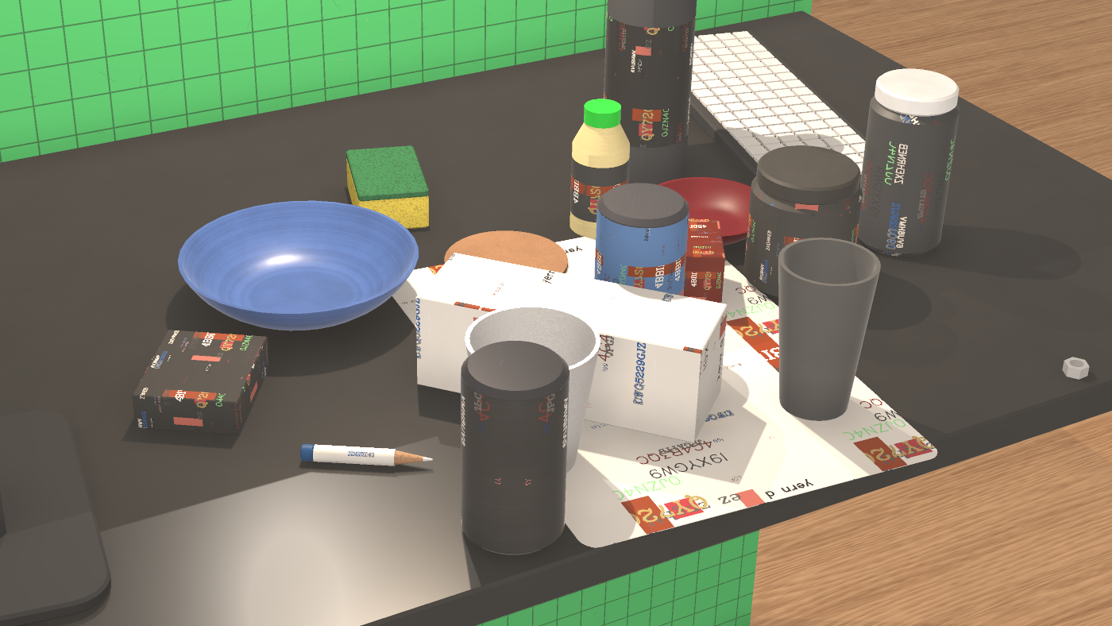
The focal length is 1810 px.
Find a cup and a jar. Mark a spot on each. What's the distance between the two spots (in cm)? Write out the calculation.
Cup: pixel (822, 322), depth ≈ 122.7 cm
Jar: pixel (908, 161), depth ≈ 144.4 cm
Offset across the image ≈ 16.2 cm
Depth offset = 144.4 - 122.7 = 21.7 cm
Total distance = sqrt(offset across the image^2 + depth offset^2) = sqrt(16.2^2 + 21.7^2) = 27.1 cm
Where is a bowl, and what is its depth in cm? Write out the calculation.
Position in the image: (299, 263)
Opposite edges: (179, 265), (415, 265)
Size in the image = 415 - 179 = 236 px
Actual size ≈ 17.9 cm
Distance = focal length * actual size / size in the image = 1810 * 17.9 / 236 = 137.3 cm
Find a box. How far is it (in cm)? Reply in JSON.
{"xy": [634, 326], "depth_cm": 123.8}
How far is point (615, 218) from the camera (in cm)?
127.6
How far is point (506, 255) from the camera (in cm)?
146.9
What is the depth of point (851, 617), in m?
2.444
